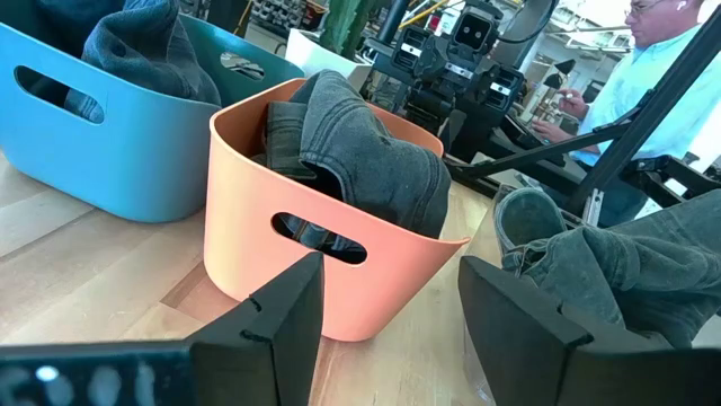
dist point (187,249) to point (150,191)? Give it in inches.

Around 2.2 inches

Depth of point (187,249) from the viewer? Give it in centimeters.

Around 26.9 centimeters

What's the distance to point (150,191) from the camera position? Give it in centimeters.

Around 27.6 centimeters

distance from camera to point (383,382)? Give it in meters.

Around 0.247 meters

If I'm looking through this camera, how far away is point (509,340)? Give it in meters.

Around 0.078 meters

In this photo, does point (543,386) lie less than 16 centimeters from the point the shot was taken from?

Yes

